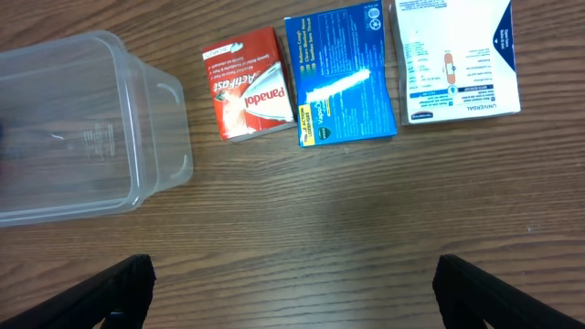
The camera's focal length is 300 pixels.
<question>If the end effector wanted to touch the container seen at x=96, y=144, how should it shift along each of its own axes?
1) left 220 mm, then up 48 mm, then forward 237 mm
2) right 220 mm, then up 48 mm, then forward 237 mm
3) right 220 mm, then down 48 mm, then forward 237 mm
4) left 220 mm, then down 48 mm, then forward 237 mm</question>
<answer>4) left 220 mm, then down 48 mm, then forward 237 mm</answer>
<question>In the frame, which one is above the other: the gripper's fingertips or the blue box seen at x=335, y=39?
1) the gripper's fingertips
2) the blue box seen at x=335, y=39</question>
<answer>2) the blue box seen at x=335, y=39</answer>
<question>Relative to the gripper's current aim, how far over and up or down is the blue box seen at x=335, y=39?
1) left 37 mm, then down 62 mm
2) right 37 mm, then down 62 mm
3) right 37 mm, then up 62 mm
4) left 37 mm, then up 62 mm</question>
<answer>3) right 37 mm, then up 62 mm</answer>
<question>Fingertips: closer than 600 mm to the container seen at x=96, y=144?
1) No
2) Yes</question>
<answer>2) Yes</answer>
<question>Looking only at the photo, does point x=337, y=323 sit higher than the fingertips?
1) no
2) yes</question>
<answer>1) no</answer>
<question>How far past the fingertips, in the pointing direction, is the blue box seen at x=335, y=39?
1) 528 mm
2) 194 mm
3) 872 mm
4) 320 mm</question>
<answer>2) 194 mm</answer>
